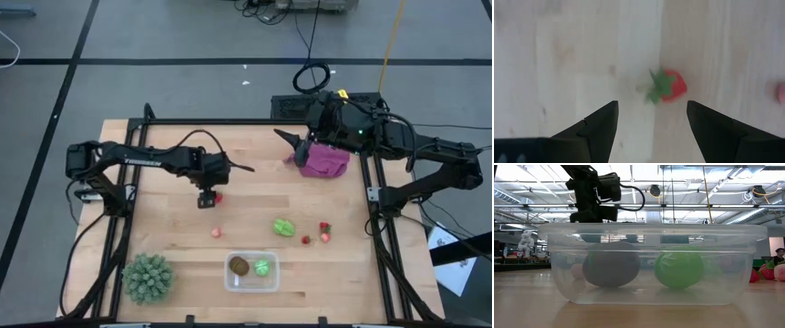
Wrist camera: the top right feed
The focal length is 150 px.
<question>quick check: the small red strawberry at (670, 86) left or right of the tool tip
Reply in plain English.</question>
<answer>The small red strawberry at (670, 86) lies to the gripper's right.</answer>
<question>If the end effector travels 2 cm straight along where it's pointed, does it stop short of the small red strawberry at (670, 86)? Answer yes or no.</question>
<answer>Yes</answer>
